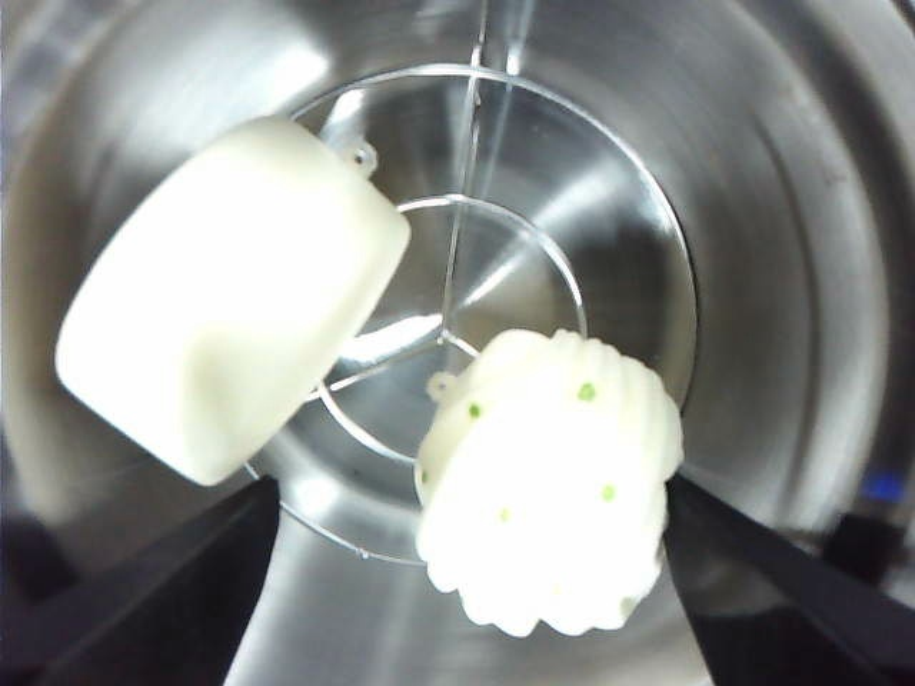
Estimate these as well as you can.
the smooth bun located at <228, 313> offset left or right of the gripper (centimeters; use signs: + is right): -3.7
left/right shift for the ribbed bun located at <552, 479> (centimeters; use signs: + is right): 1.3
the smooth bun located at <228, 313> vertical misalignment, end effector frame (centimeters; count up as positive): 4.1
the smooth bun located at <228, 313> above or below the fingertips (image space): above
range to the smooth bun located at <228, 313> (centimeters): 9.7
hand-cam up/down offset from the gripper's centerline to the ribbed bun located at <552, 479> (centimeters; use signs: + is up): 1.1
